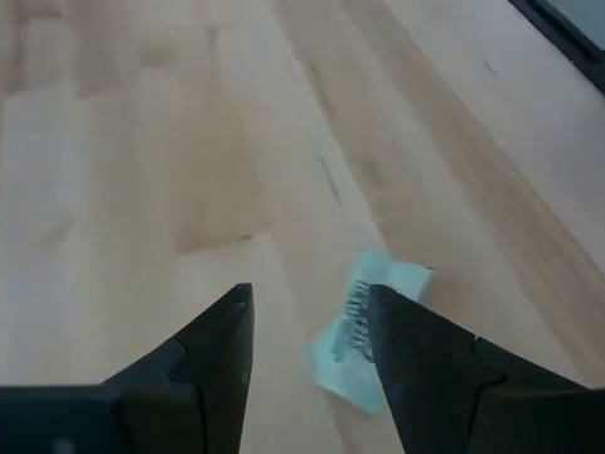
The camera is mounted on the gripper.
Camera-to-spot at pixel (266, 34) range?

10 inches

what depth is the spot at pixel (420, 235) at

7 inches

please estimate depth for the spot at pixel (432, 95)

9 inches

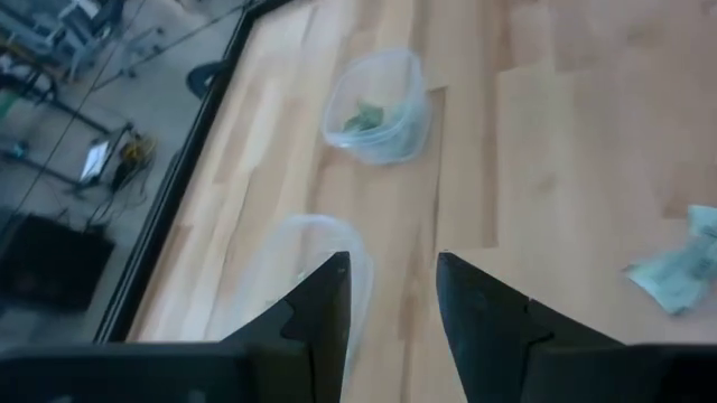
Camera-to-spot at pixel (282, 124) range?

17 inches

what depth is the spot at pixel (167, 153) at

101 inches

please estimate depth for the spot at pixel (98, 209)

105 inches

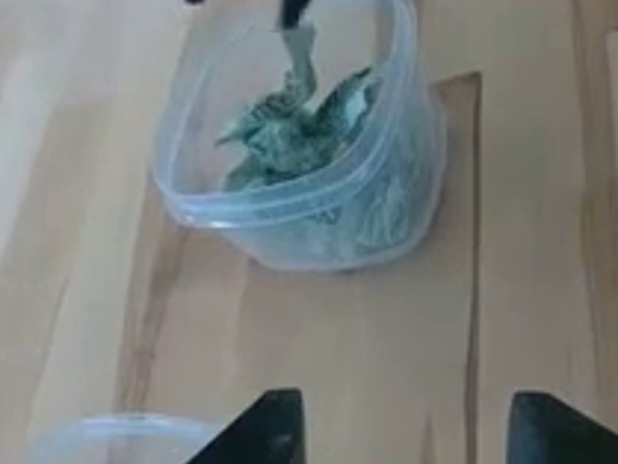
Camera-to-spot at pixel (294, 350) range?

12 inches

what depth is the spot at pixel (34, 388) at

14 inches

please estimate depth for the spot at pixel (146, 388)

13 inches

